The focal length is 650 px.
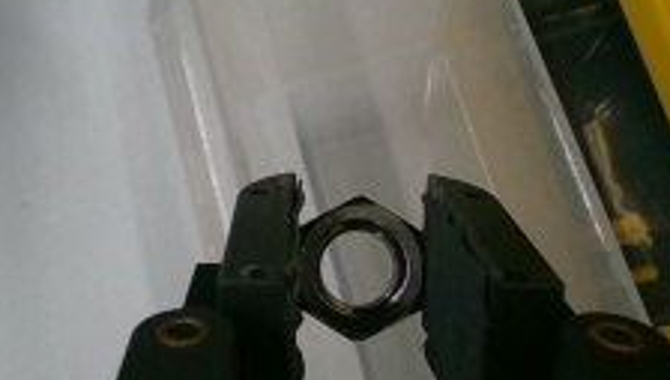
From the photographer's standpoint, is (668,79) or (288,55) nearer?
(668,79)

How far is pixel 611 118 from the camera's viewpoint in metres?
0.215

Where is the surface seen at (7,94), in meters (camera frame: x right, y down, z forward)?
(-0.131, -0.038, 0.250)

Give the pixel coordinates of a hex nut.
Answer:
[357,267]

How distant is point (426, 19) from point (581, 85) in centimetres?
6.0

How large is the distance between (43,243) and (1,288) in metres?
0.022

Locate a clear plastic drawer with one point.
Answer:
(321, 91)

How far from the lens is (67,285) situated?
23.1 cm

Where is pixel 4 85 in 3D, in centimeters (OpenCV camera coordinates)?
(-13.3, -4.2, 25.1)

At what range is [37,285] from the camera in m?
0.231

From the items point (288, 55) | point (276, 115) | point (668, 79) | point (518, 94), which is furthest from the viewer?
point (276, 115)

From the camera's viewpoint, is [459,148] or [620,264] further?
[459,148]

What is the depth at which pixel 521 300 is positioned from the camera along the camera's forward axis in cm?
7.4

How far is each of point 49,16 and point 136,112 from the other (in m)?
0.059

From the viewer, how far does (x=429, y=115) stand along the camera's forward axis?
0.241 metres

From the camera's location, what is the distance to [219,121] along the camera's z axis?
0.139 metres

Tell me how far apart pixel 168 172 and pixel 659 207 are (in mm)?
165

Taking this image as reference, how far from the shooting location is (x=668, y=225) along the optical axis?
202 mm

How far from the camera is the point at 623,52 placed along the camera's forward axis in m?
0.216
